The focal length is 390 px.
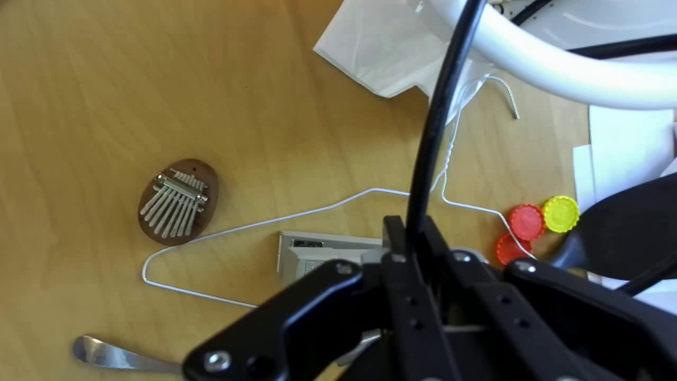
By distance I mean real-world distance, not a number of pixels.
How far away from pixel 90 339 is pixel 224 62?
252mm

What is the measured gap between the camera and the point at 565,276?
0.116m

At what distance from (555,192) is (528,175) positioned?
1.18 inches

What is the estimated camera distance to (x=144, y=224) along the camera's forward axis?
0.979 feet

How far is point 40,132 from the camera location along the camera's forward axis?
0.971 feet

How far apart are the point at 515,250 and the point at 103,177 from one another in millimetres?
350

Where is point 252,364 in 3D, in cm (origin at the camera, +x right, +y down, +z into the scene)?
(-1.9, 3.7, 8.5)

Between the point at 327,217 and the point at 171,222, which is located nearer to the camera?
the point at 171,222

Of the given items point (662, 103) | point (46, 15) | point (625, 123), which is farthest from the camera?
point (625, 123)

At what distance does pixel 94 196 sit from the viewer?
1.008 feet

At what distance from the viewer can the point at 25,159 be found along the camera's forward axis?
0.976 feet

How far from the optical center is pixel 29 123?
0.965 feet

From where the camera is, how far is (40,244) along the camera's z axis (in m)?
0.309

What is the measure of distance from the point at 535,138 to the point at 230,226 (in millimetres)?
272

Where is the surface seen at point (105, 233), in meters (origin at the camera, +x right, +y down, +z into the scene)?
(-0.190, 0.033, 0.313)

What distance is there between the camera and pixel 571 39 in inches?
11.65

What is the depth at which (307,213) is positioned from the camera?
0.328 meters

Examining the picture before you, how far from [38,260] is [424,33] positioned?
0.358 meters

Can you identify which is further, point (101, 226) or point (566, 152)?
point (566, 152)

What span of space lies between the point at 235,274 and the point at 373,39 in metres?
0.224

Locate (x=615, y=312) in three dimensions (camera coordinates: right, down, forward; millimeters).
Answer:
(70, 30, 99)

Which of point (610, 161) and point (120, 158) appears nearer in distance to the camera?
point (120, 158)

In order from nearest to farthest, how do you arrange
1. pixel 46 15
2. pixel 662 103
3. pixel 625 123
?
1. pixel 662 103
2. pixel 46 15
3. pixel 625 123
